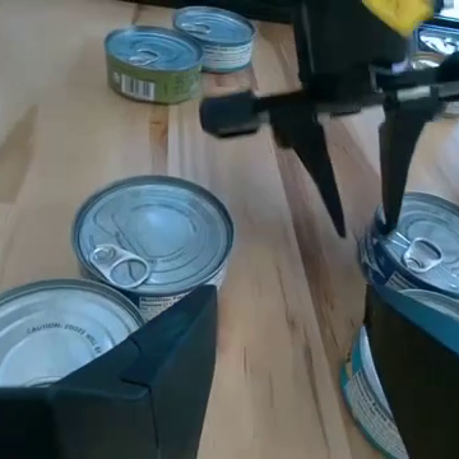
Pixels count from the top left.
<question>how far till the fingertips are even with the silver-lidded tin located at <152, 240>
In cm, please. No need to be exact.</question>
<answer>about 11 cm</answer>
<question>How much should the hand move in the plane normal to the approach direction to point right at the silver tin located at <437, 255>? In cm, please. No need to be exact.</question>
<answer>10 cm right / 5 cm down</answer>
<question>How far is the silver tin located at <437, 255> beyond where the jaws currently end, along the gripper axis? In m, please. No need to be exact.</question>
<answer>about 0.14 m</answer>
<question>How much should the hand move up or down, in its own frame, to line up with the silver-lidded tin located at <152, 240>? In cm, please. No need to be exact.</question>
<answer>3 cm down</answer>
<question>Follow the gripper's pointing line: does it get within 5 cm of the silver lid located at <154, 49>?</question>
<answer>nope</answer>
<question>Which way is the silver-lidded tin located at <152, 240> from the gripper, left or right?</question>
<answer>left</answer>
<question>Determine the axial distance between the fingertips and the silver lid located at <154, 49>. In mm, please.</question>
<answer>about 304 mm</answer>
